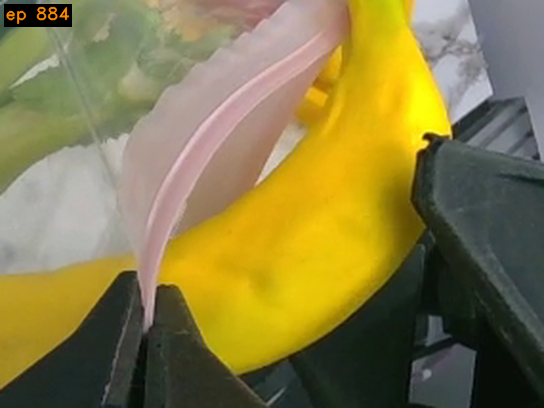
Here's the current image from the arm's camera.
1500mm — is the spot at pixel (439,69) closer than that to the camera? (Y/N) Y.
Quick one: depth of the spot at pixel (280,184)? 163mm.
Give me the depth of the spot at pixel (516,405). 219mm.
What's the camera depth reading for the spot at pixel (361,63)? 164mm.
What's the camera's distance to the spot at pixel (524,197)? 140mm.
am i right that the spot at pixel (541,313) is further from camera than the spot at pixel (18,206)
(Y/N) N.
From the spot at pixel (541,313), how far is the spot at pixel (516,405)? 91mm.
